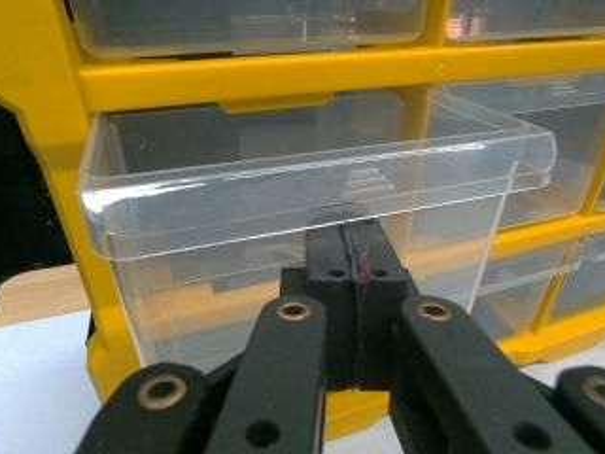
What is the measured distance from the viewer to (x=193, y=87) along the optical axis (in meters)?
0.124

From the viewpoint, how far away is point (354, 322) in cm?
8.6

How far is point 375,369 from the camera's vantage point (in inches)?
3.41

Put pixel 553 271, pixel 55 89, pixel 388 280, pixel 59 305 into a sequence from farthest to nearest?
1. pixel 59 305
2. pixel 553 271
3. pixel 55 89
4. pixel 388 280

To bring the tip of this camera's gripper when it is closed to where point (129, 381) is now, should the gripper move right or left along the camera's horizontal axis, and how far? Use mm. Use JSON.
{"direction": "left", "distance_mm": 34}

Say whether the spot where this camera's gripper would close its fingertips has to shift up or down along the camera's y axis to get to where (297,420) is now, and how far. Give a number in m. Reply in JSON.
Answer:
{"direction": "down", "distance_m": 0.017}

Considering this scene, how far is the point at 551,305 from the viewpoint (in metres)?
0.276

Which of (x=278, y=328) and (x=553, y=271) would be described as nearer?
(x=278, y=328)

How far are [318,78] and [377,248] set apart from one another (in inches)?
2.74

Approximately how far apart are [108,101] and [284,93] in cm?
5.3

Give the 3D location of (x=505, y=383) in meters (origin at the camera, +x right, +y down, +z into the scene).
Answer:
(0.028, 0.022, 0.057)

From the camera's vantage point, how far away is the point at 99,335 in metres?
0.156

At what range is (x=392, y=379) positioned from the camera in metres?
0.083

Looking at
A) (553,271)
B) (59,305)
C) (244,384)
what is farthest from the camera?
(59,305)

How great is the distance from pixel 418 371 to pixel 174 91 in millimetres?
102

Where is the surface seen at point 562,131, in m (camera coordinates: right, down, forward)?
(0.127, -0.047, 0.200)

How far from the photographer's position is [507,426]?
5.0cm

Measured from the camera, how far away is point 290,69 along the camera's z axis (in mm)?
131

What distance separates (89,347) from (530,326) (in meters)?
0.277

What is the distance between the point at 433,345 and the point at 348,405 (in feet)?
0.645

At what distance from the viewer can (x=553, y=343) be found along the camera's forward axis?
28.5 centimetres

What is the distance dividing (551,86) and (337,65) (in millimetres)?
98

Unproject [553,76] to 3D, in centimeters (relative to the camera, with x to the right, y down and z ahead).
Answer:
(10.3, -6.2, 16.9)

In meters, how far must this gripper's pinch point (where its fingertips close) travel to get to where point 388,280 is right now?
0.033

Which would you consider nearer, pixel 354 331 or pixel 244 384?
pixel 244 384

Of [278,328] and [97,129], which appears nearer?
[278,328]

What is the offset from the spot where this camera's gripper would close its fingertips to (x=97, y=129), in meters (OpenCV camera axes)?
(-0.067, -0.035, 0.001)
